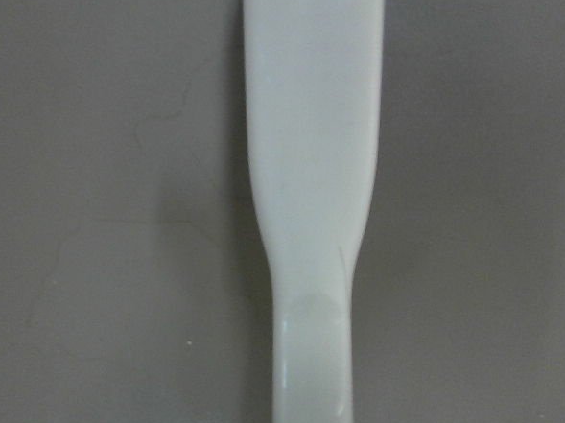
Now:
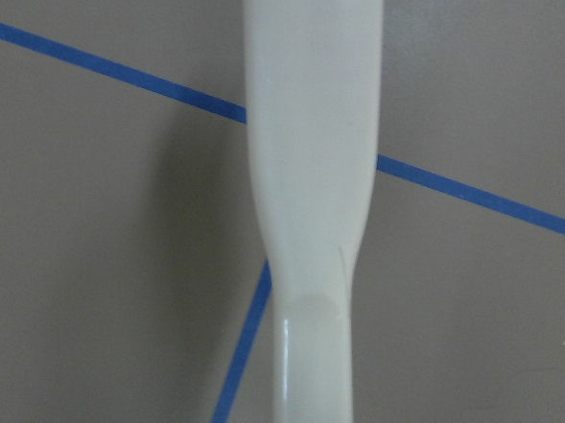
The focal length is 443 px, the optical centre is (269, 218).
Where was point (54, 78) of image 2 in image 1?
out of view
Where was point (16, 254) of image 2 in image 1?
out of view
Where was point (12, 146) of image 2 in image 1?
out of view
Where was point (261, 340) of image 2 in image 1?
out of view
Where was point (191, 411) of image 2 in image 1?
out of view
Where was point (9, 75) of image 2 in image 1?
out of view
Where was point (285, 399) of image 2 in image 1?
moved
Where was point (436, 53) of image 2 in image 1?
out of view
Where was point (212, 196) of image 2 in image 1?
out of view
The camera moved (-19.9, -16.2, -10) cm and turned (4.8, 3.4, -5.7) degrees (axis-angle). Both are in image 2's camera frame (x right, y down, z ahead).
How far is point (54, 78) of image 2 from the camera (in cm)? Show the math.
Same point in image 1: out of view, so can't triangulate
Depth by eye ≈ 28.7 cm
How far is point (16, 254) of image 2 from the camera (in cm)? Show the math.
Same point in image 1: out of view, so can't triangulate
Depth by eye ≈ 29.1 cm
